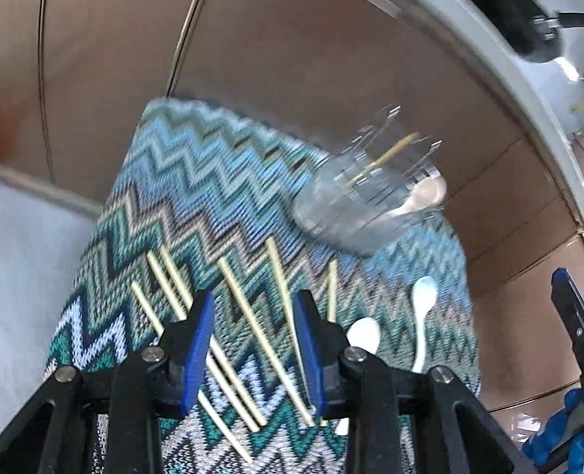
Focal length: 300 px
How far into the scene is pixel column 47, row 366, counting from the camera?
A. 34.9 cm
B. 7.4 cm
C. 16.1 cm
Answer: C. 16.1 cm
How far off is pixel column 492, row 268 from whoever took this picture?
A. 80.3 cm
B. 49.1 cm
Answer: A. 80.3 cm
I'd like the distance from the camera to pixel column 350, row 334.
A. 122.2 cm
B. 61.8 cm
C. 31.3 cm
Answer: C. 31.3 cm
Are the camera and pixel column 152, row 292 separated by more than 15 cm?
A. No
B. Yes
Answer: B. Yes
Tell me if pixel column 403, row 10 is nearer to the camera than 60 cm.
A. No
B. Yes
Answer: B. Yes
